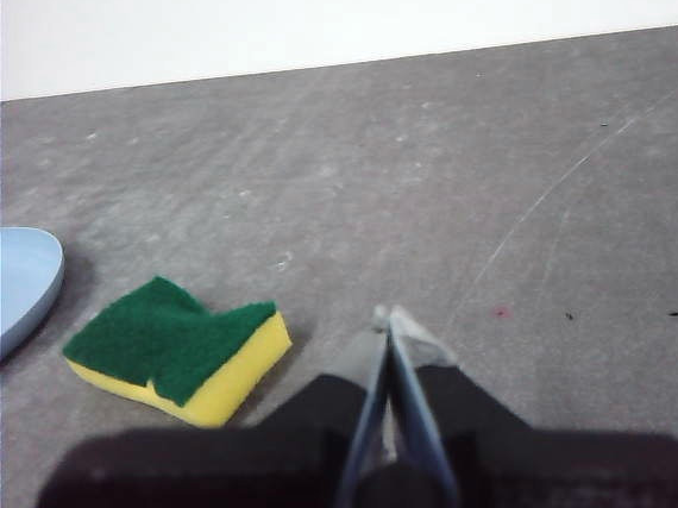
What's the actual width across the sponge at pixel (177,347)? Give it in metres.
0.061 m
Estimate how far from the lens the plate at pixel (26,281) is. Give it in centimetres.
40.4 cm
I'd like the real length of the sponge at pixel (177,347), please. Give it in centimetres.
10.0 cm
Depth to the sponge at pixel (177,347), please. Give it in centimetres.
27.6 cm
